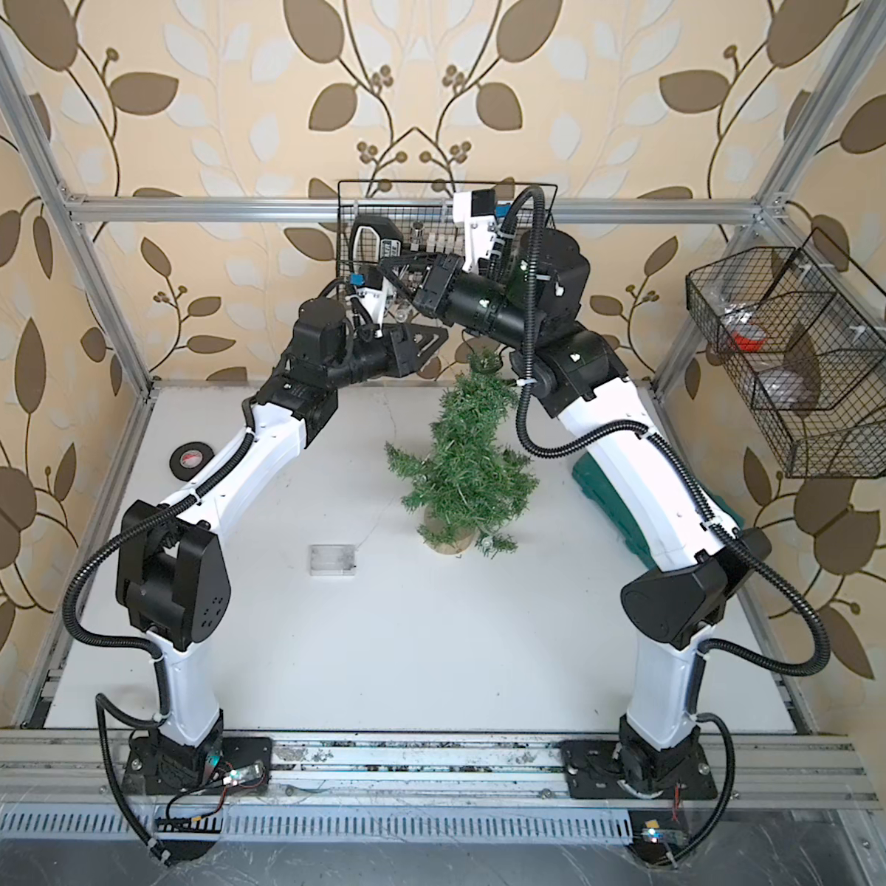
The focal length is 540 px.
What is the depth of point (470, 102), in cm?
82.2
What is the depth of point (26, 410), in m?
0.87
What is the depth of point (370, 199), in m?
0.94
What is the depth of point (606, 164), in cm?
89.1
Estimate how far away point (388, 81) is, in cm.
80.5
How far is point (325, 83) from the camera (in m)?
0.81
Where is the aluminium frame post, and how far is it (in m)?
(125, 365), 1.202 m
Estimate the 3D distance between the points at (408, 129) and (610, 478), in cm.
64.2
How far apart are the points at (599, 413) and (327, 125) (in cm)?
64.0
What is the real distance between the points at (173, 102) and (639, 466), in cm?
83.7
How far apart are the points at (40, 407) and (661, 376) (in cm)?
125.8
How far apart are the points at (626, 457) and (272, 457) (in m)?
0.35
